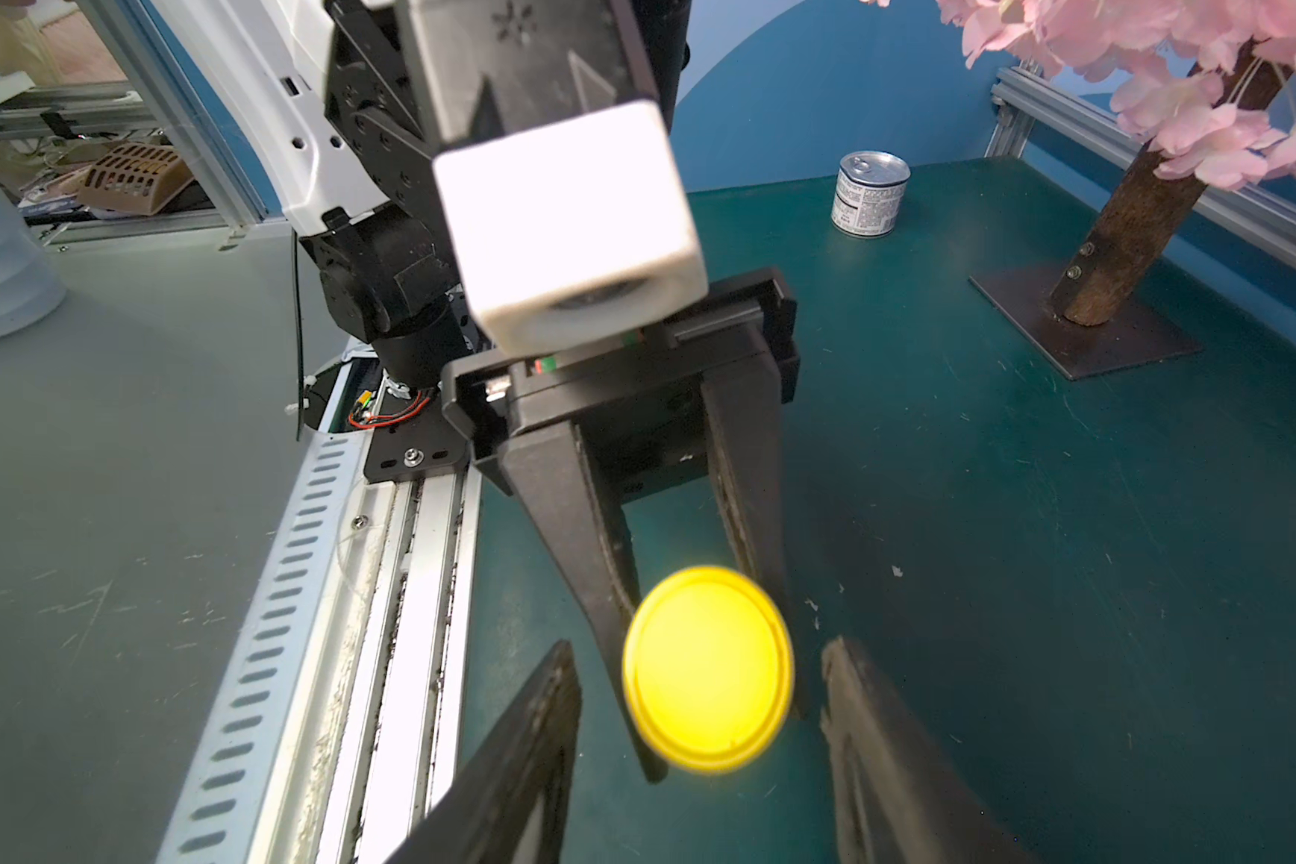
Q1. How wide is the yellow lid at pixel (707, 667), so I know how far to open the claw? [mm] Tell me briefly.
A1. Maybe 33 mm.

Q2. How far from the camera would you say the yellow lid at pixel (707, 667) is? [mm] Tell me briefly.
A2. Somewhere near 95 mm.

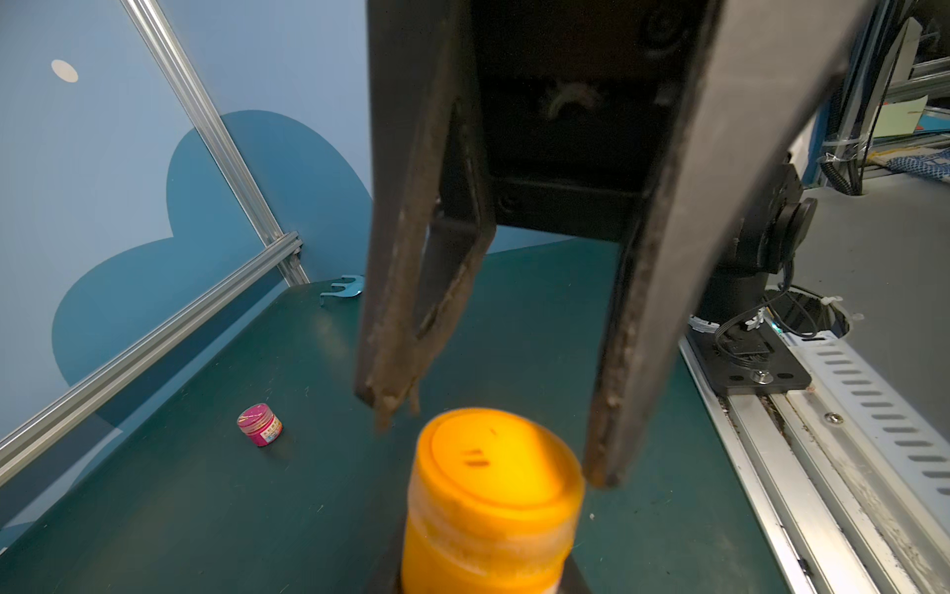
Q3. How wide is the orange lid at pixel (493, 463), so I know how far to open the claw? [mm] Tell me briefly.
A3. Maybe 32 mm.

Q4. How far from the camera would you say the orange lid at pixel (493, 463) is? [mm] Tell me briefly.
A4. Somewhere near 65 mm.

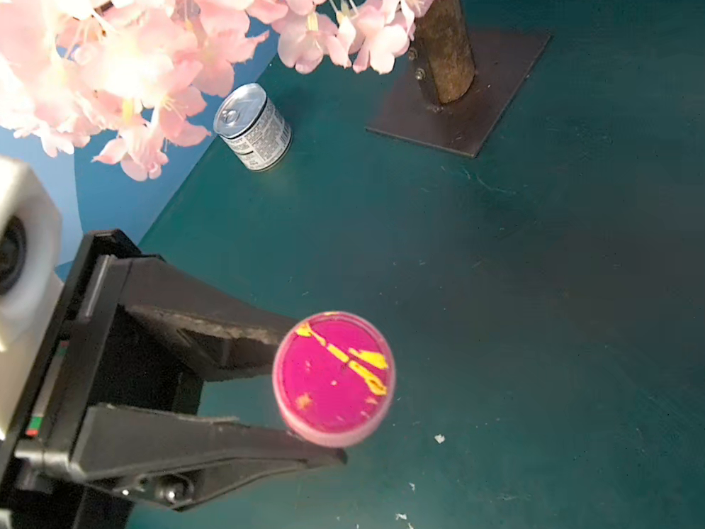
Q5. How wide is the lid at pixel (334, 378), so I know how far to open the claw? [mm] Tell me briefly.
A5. Maybe 34 mm.

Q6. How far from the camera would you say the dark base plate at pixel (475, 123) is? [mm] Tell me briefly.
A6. Somewhere near 468 mm.

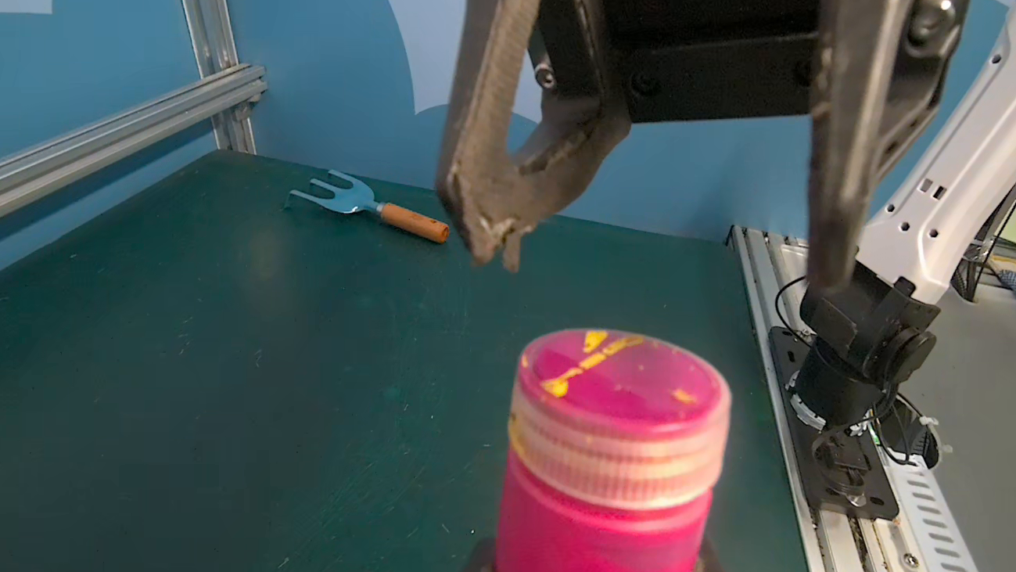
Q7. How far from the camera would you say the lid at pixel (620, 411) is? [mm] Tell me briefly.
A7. Somewhere near 74 mm.

